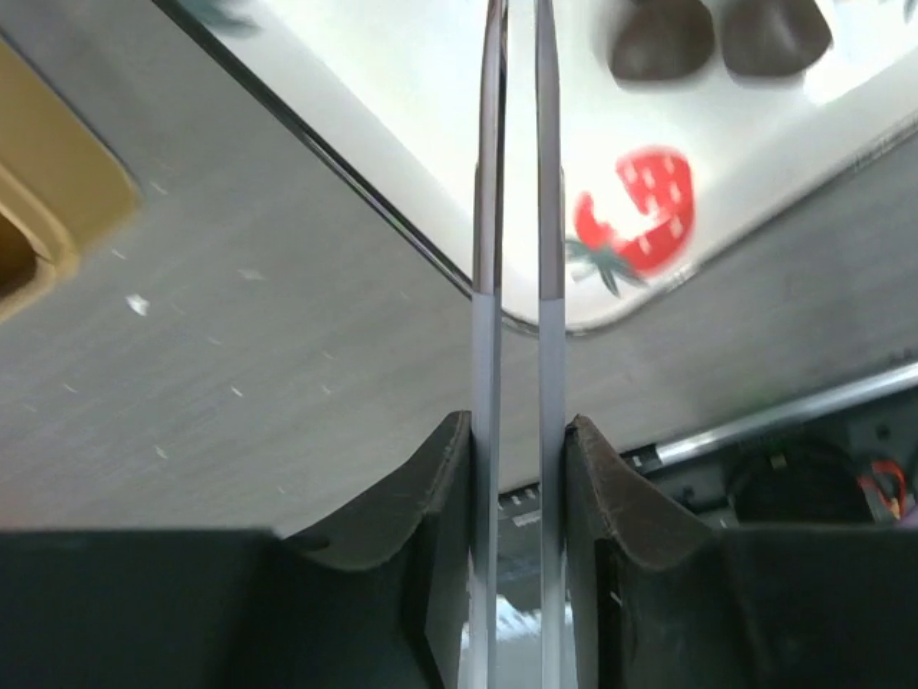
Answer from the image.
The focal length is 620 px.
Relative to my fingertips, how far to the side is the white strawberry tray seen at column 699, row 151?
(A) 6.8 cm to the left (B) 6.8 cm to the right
B
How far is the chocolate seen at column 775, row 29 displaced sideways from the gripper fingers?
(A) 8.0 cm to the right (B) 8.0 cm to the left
A
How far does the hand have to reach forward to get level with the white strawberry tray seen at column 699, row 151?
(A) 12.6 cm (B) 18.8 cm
A
